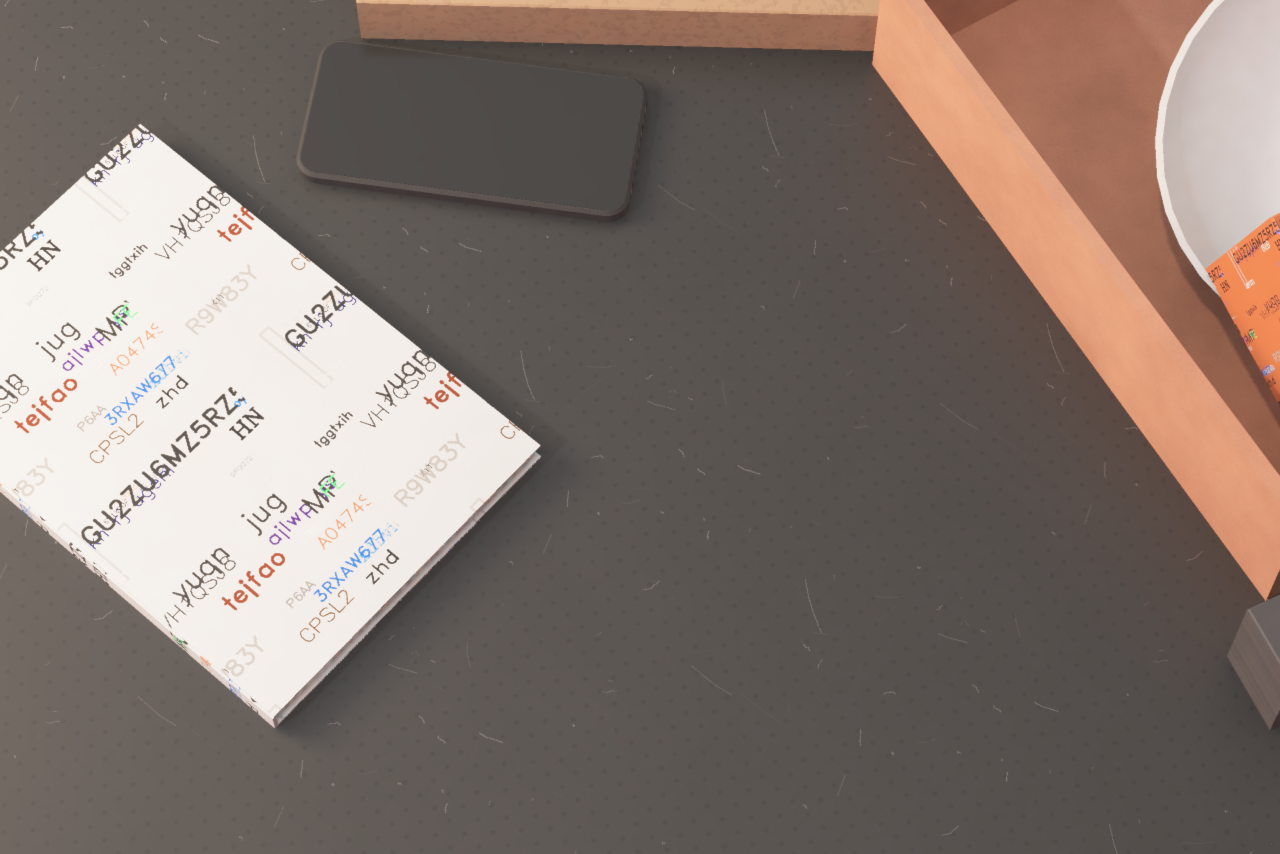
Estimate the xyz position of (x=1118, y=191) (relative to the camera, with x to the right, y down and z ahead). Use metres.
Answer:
(0.208, -0.102, 1.456)

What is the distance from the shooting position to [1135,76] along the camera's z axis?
1.481 m

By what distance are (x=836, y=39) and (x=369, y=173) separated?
0.706 feet

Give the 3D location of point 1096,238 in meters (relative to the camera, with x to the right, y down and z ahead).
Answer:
(0.186, -0.077, 1.364)

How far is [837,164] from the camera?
146.5 centimetres

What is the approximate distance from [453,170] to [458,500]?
159 millimetres

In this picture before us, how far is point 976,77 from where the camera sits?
54.98 inches

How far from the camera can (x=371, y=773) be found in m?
1.344

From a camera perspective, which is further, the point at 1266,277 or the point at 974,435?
the point at 974,435

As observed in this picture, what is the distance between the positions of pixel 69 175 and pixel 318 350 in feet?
0.480

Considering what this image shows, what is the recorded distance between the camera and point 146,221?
1.439 m

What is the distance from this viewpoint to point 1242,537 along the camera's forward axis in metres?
1.365

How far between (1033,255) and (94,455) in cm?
40.4

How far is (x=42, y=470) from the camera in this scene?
1388mm

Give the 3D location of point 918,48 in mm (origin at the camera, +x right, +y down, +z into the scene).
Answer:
(119, -161, 1426)

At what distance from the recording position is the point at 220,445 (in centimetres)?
139.3

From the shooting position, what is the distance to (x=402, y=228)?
145.1cm

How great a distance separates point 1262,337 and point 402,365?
14.02 inches

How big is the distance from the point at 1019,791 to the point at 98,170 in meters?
0.477
